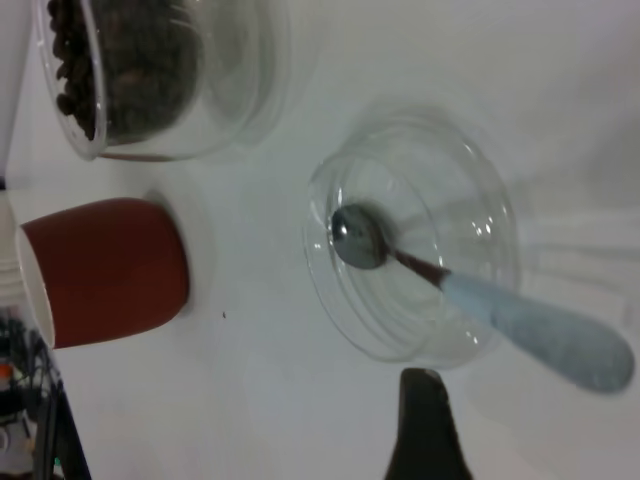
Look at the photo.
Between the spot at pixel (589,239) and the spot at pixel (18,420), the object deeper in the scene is the spot at pixel (18,420).
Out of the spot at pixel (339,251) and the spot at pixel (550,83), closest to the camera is the spot at pixel (550,83).
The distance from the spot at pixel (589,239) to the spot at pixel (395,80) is 85 millimetres.
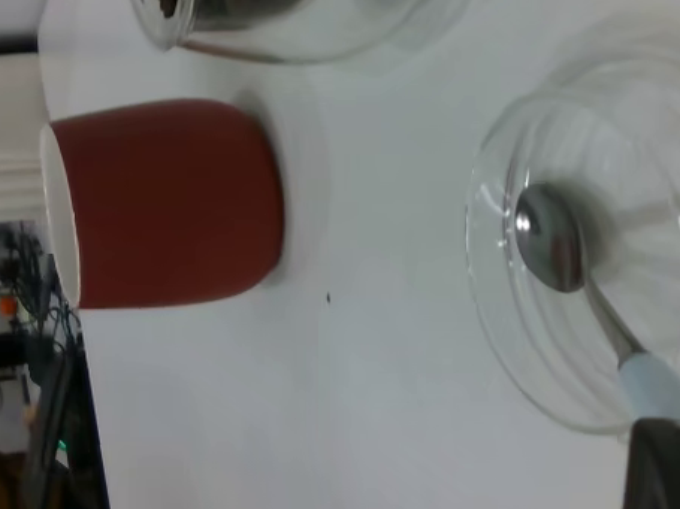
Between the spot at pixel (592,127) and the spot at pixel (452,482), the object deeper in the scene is the spot at pixel (452,482).
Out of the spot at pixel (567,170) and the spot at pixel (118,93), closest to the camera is the spot at pixel (567,170).
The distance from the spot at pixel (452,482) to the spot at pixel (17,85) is 869 millimetres.
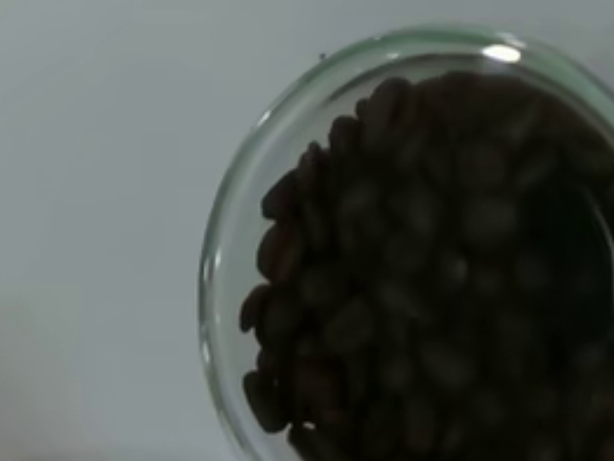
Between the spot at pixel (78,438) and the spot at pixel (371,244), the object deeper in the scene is the spot at pixel (78,438).
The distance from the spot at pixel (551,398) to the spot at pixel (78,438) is 173 millimetres.
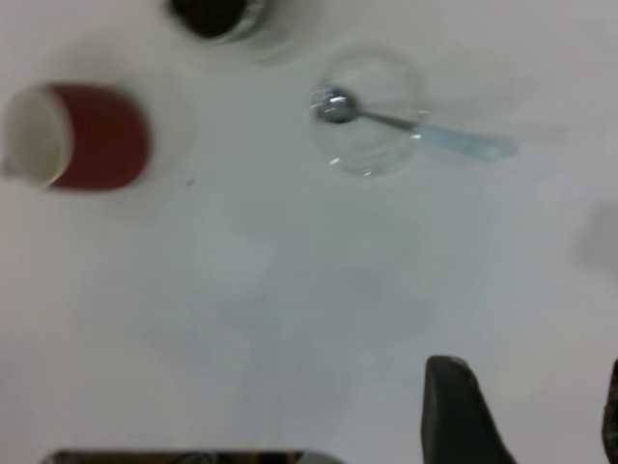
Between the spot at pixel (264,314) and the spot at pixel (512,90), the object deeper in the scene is the spot at pixel (264,314).
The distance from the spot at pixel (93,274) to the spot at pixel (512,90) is 406 millimetres.
